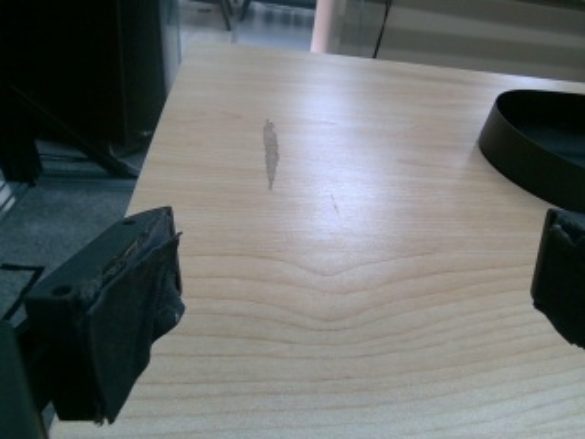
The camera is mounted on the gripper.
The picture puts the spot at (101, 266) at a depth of 7 cm.
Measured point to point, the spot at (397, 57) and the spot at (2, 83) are 122 cm apart.
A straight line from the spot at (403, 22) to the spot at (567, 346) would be 145 cm long.
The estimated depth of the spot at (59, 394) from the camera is 7 cm.
